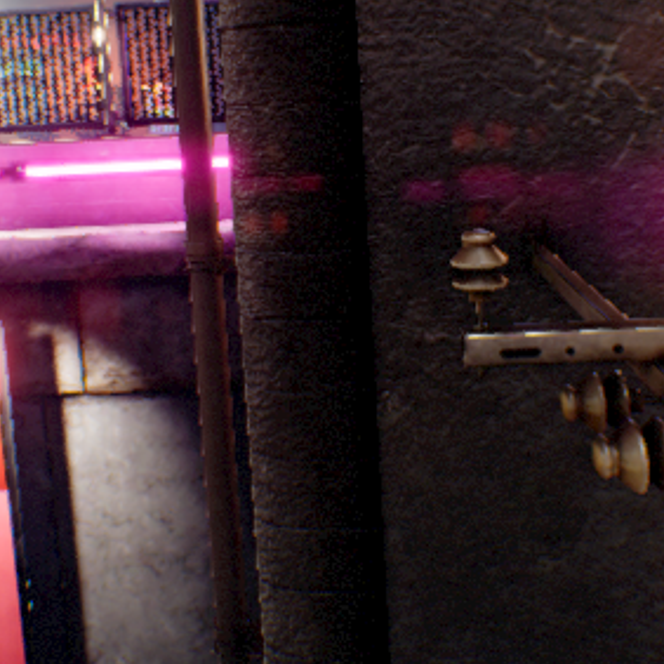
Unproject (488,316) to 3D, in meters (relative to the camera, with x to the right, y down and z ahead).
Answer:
(0.78, -0.10, 3.76)

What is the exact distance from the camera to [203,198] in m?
4.57

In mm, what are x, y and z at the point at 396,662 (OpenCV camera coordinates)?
(350, 1667, 4339)

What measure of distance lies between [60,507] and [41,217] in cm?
262

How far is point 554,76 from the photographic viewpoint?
3389 millimetres

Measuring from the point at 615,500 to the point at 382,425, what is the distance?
124cm

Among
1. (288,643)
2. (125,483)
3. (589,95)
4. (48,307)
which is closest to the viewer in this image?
(589,95)

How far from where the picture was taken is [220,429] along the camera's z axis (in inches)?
197

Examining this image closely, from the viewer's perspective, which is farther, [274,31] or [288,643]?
[288,643]

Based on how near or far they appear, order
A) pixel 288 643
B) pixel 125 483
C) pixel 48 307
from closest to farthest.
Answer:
1. pixel 288 643
2. pixel 48 307
3. pixel 125 483

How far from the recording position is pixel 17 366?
6.92m

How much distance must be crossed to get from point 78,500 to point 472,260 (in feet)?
20.3

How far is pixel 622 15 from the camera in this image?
10.8 feet

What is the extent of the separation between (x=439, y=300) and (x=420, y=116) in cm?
91

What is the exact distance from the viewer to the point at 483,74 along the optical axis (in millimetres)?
3408

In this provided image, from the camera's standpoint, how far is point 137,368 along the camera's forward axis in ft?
22.5

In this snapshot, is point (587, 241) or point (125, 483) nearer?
point (587, 241)

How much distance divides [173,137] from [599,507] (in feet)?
15.1

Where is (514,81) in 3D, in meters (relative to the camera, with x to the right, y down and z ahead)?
(0.87, -1.20, 3.41)

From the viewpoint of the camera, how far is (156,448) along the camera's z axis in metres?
7.10

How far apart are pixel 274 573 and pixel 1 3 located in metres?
19.5

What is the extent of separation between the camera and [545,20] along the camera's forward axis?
3.31m

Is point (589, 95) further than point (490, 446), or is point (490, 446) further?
point (490, 446)
